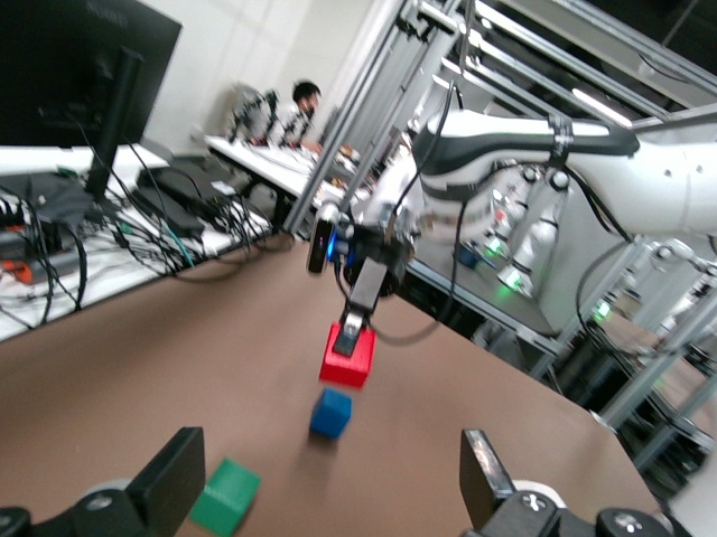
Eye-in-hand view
Tool tip moves 83 cm along its heading. Still short of the red block at column 340, row 369 afterwards?
Answer: No
